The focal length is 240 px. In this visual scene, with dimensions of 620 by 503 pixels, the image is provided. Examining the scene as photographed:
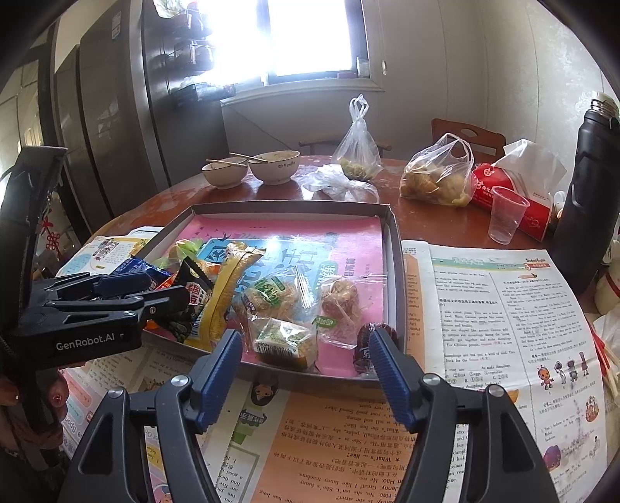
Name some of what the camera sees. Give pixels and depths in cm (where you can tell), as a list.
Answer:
- black flask (589, 194)
- wrapped cake (285, 341): 13.4 cm
- red tissue pack (486, 183): 32.2 cm
- clear cup (504, 215)
- dark red sweet (364, 348)

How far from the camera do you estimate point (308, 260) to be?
256mm

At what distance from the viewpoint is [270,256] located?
26.7 cm

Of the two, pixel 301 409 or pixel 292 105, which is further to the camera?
pixel 292 105

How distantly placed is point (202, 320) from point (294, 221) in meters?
0.195

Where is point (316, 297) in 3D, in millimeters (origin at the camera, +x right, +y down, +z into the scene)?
(6, 20, 172)

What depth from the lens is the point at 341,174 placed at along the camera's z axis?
35.3cm

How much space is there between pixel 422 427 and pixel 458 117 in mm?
1461

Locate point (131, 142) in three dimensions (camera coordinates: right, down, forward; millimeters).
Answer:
(-720, -528, 666)

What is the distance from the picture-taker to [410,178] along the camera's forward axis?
1.216 feet

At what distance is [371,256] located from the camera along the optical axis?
246 mm

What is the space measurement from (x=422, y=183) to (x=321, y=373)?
1.190 ft

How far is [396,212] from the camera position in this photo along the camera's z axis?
35.4 cm

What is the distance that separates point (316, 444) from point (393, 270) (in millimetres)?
164

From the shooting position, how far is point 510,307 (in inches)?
7.26

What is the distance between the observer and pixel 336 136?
115.2 centimetres

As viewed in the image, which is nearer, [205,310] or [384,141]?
[205,310]

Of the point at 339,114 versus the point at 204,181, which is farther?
the point at 339,114
